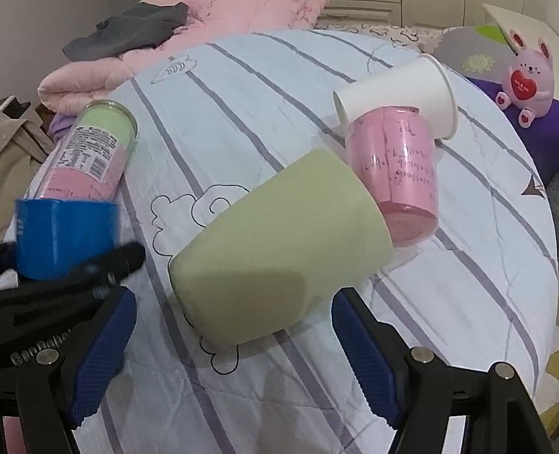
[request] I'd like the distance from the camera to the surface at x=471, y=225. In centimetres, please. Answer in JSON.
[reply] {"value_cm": 20.7}
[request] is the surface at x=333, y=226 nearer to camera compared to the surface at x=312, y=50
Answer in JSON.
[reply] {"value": true}
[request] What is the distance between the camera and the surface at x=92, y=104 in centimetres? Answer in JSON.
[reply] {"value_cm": 26.7}
